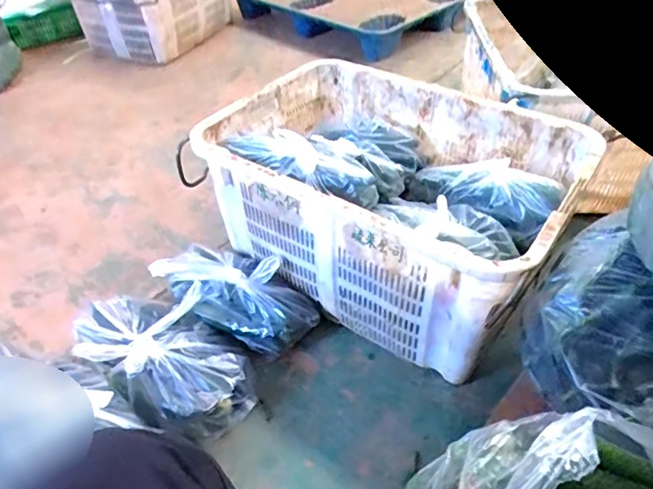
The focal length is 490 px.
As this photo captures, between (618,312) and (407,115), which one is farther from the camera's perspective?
(407,115)

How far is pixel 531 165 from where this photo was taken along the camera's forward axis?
1021 millimetres

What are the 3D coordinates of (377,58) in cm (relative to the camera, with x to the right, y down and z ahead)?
(23.9, -87.4, 230.0)

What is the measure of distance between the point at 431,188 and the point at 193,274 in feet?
1.752

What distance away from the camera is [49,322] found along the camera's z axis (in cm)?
103.0

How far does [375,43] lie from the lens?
2.238 metres

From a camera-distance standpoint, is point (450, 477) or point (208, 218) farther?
point (208, 218)

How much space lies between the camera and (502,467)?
1.689 ft

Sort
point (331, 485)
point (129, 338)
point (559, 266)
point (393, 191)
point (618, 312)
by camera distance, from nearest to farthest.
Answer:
point (618, 312)
point (559, 266)
point (331, 485)
point (129, 338)
point (393, 191)

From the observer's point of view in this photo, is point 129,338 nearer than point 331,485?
No

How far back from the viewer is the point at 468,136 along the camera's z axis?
3.566ft

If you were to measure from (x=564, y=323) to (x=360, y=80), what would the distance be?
0.784 metres

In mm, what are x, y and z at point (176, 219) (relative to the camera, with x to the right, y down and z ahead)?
(-387, -64, 1265)

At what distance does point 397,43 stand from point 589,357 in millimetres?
1933

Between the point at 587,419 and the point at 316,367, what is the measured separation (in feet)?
1.861

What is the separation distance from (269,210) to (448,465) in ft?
1.812

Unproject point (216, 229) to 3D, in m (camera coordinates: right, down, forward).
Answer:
(-0.277, -0.037, 1.229)

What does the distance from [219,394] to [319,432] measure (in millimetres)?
190

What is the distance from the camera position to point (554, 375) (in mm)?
682

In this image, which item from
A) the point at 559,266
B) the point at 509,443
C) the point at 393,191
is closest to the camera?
the point at 509,443

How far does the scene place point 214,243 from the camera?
1240mm

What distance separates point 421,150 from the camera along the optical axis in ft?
3.809

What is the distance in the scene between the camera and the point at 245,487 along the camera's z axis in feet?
2.580
